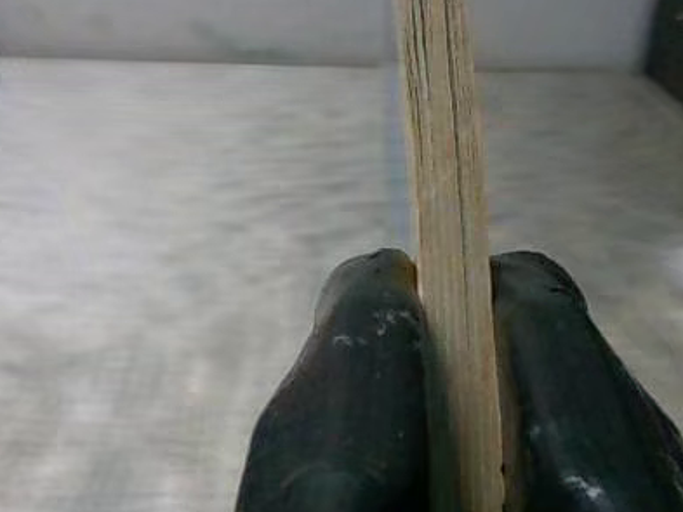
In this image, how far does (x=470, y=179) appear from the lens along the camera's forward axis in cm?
8.0

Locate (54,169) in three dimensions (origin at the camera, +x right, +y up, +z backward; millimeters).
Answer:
(-372, 114, -947)

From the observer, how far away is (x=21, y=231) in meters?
0.831

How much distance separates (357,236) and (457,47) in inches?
28.68

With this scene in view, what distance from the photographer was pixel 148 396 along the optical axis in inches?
23.76

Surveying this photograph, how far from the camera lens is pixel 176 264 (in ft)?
2.530

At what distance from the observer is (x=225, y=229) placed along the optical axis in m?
0.830

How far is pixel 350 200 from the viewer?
0.889m

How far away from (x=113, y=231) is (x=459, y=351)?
805 mm

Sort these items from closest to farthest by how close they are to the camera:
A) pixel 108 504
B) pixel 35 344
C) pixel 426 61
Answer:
1. pixel 426 61
2. pixel 108 504
3. pixel 35 344

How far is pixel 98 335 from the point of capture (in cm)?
67.2

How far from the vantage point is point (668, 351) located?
0.656 metres

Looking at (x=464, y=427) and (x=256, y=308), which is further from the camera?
(x=256, y=308)

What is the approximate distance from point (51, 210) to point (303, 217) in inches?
11.75

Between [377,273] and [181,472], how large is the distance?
49.8 cm

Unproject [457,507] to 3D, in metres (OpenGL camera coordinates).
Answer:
(0.011, -0.024, -0.067)

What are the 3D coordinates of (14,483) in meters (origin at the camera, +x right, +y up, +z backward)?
(-0.235, -0.164, -0.533)

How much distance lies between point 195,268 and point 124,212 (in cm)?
15.4

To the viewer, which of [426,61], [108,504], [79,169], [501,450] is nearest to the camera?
[501,450]

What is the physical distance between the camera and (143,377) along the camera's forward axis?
62.4cm

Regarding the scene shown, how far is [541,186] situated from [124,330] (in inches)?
21.86

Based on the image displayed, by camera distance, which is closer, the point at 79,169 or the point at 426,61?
the point at 426,61
